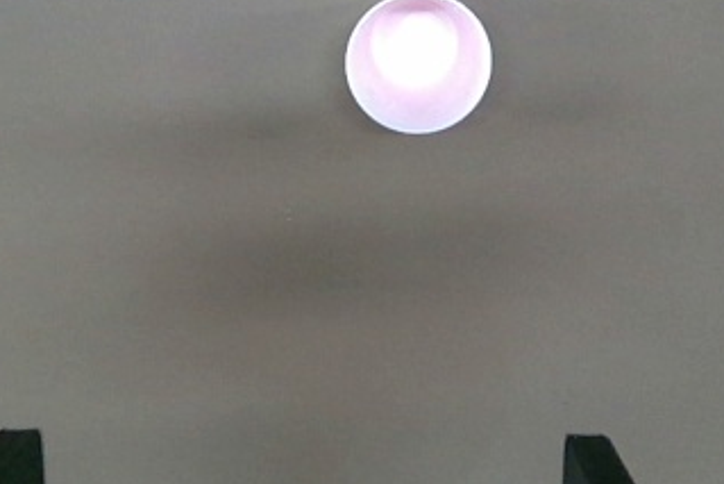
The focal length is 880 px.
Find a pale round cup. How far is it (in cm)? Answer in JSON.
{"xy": [418, 62], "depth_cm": 51.5}
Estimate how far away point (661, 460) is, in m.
0.606
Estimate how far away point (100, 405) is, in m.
0.596
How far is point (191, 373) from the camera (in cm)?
59.1
